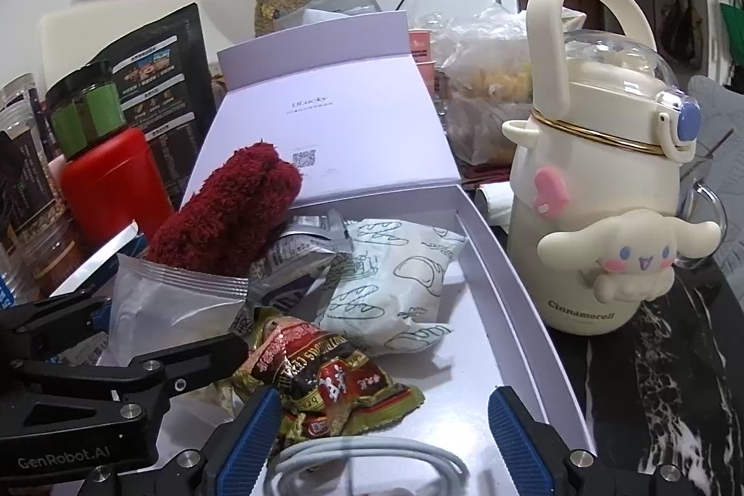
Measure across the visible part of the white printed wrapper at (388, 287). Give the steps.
Physical size ≈ 6.2 cm
Endpoints: (326, 275), (440, 298)
Size in the image = √((440 - 326)² + (298 - 275)²) = 116 px
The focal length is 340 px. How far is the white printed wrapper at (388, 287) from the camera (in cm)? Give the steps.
Depth = focal length × physical size / size in the image = 340 × 6.2 / 116 = 18.2 cm
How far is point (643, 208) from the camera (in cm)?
11.0
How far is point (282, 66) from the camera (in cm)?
30.8
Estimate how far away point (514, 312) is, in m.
0.15
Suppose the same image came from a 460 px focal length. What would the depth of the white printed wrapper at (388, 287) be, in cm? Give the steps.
Depth = focal length × physical size / size in the image = 460 × 6.2 / 116 = 24.6 cm
